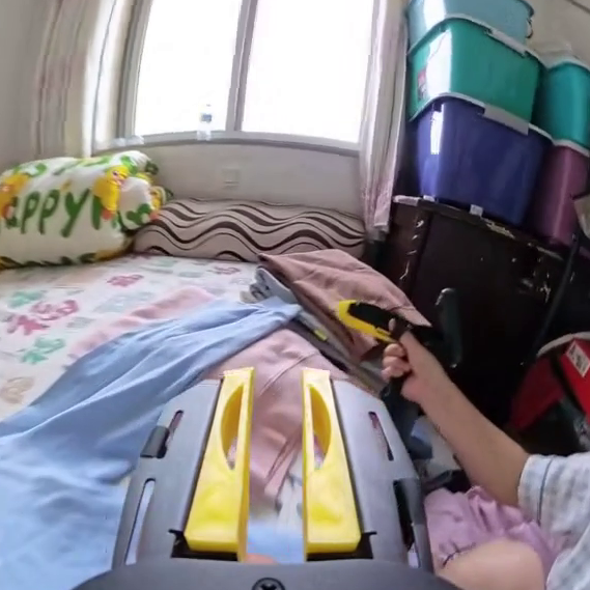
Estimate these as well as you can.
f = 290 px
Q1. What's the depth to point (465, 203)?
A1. Maybe 82.1 centimetres.

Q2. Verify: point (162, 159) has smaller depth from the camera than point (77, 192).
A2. no

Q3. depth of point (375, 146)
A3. Roughly 119.1 centimetres.

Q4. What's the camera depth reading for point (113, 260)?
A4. Estimated at 112.1 centimetres.

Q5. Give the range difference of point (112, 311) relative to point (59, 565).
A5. Close to 53.5 centimetres.

